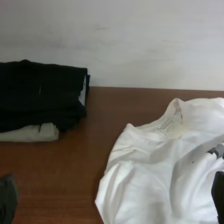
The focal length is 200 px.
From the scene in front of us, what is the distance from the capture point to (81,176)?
0.315m

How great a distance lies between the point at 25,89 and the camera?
1.550ft

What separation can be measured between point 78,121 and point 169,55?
335 millimetres

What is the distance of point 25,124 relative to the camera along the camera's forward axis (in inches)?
14.96

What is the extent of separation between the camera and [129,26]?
0.538 metres

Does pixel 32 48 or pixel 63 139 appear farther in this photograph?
pixel 32 48

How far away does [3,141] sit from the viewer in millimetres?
380

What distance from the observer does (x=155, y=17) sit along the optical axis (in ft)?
1.726

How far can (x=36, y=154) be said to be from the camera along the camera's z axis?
0.356m

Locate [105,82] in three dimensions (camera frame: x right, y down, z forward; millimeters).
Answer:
(-20, -88, 618)

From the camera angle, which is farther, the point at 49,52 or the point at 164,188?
the point at 49,52

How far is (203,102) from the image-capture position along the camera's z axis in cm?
48.6

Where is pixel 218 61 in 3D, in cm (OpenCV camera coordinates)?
(31.0, -14.6, 58.1)

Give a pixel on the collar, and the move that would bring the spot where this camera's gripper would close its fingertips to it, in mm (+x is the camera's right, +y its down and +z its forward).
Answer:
(171, 118), offset (131, -20, 348)

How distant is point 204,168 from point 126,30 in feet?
1.314

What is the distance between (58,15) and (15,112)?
0.958 feet

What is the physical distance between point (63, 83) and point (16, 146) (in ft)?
0.659

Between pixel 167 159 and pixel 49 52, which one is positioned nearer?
pixel 167 159
